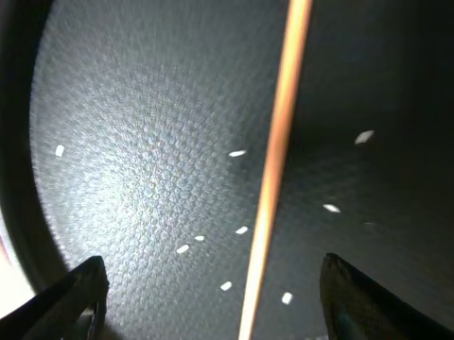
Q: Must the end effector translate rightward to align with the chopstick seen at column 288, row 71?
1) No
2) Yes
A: 2
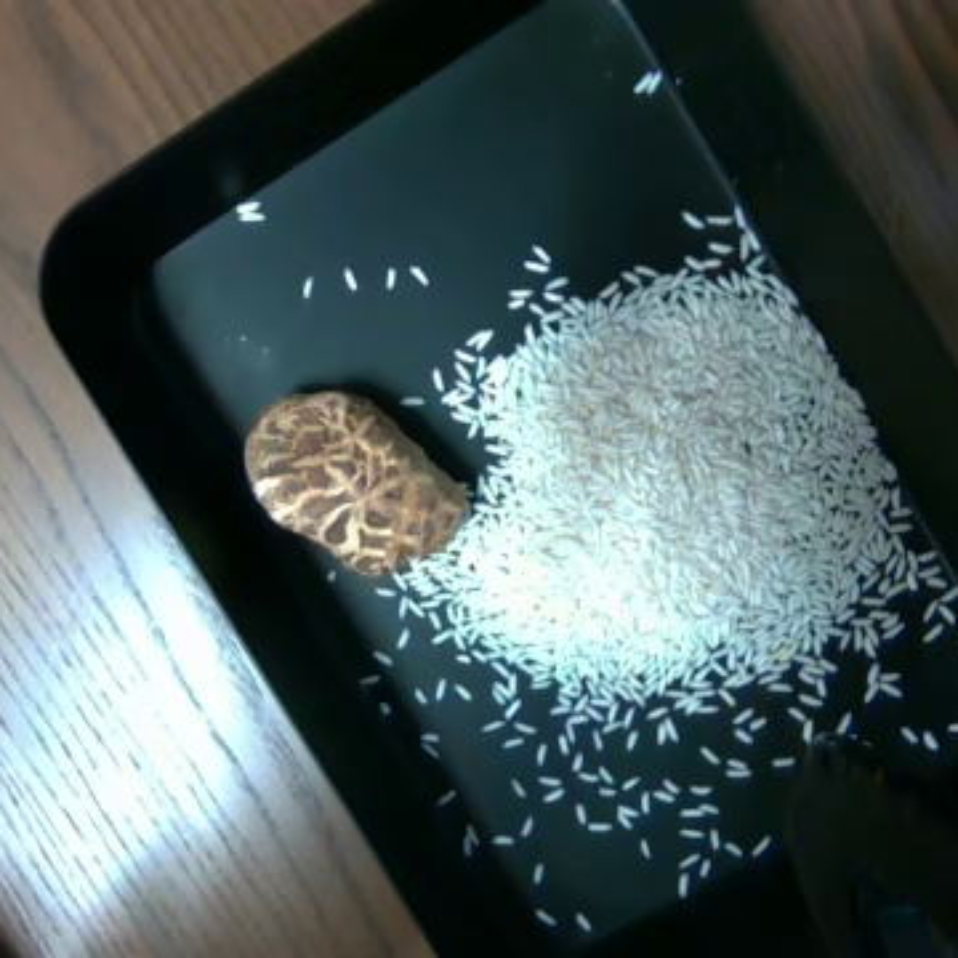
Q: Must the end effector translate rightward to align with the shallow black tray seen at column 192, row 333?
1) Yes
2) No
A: 2
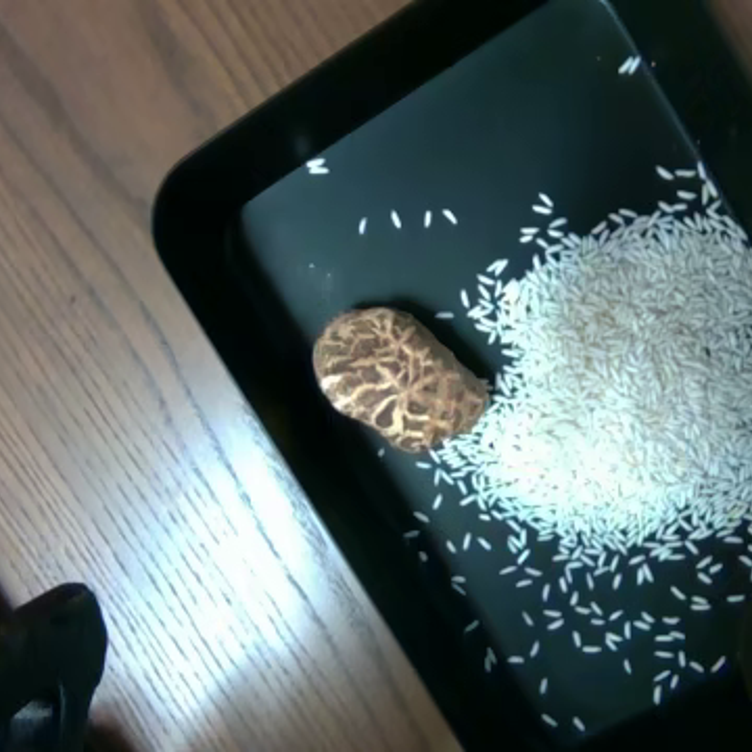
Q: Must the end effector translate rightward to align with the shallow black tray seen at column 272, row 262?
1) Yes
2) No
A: 2
